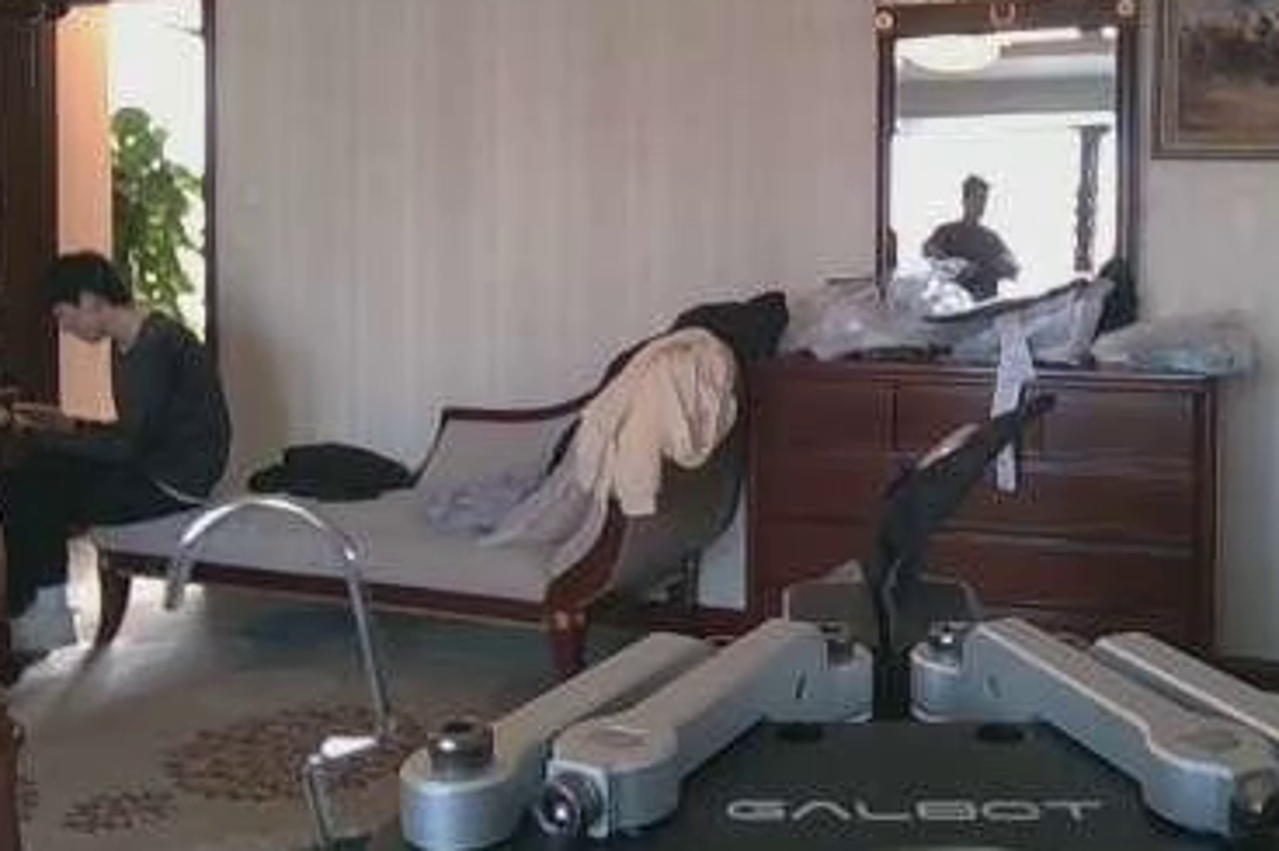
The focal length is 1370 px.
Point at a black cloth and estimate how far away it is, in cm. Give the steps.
Location: (172, 418)
Endpoints: (111, 386), (218, 480)
Size in the image = sqrt((218 - 111)^2 + (480 - 386)^2) = 142 px
Actual size ≈ 40.4 cm
Distance = focal length * actual size / size in the image = 1370 * 40.4 / 142 = 389.8 cm
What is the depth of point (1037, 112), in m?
3.689
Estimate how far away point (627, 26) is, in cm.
415.9
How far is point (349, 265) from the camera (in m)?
4.537
